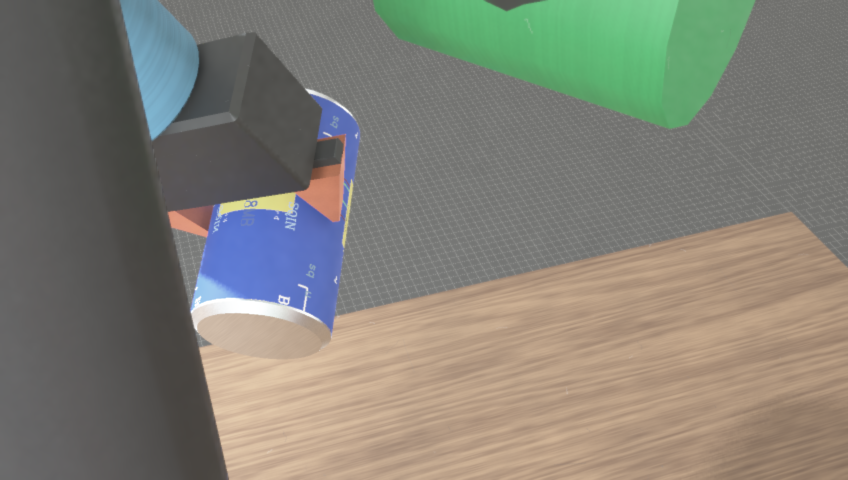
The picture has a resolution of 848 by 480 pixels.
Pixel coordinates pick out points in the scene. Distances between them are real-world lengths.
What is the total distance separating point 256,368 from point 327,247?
21.3 centimetres

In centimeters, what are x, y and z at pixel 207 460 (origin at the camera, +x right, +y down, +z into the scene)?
(-4.5, 4.6, 20.0)

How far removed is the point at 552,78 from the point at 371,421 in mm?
392

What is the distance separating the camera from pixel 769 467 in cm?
57.4

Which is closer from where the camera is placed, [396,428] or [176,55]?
[176,55]

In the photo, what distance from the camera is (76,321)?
14.8cm

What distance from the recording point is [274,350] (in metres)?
0.459

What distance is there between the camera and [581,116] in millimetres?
2030

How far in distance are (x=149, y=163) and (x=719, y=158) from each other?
6.156 ft

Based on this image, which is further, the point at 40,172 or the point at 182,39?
the point at 182,39

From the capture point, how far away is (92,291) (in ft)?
0.487

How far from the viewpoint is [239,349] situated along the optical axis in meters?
0.463

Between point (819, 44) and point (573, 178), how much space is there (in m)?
0.842

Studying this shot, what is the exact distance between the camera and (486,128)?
1994mm

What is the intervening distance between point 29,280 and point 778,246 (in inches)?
26.58

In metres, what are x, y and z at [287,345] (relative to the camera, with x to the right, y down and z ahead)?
(-0.064, 0.050, 0.452)

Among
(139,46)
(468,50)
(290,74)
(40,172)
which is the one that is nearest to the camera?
(40,172)

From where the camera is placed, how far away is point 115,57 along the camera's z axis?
14.0 cm

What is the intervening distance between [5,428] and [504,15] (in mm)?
145

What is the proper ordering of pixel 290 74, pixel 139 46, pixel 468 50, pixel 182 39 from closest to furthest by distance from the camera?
pixel 468 50 < pixel 139 46 < pixel 182 39 < pixel 290 74

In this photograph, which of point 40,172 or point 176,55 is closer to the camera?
point 40,172

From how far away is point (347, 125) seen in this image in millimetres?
479

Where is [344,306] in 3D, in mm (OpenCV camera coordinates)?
(-132, 110, 1589)
